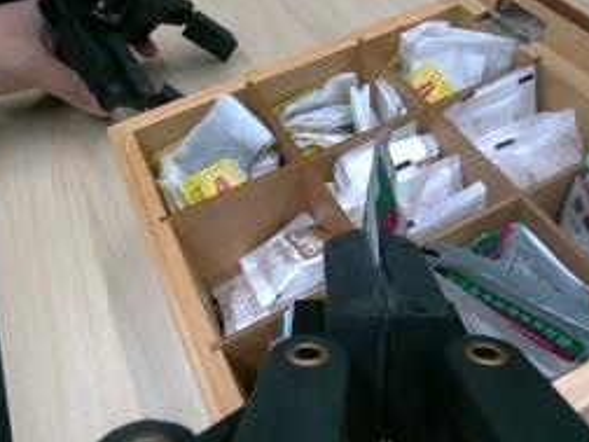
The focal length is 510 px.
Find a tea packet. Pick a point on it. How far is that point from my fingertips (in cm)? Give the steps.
Where the fingertips would meet: pixel (361, 267), depth ≈ 11.2 cm
Tea packet: pixel (283, 265), depth ≈ 22.9 cm
Ahead = object depth − fingertip depth = 22.9 − 11.2 = 11.7 cm
Right of the fingertips ≈ -2.6 cm
Down from the fingertips ≈ 0.6 cm
Distance = √(ahead² + right² + down²) = √(11.7² + (-2.6)² + 0.6²) = 12.0 cm
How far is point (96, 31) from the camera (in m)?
0.328
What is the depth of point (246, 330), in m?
0.189
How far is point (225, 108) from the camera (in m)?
0.261
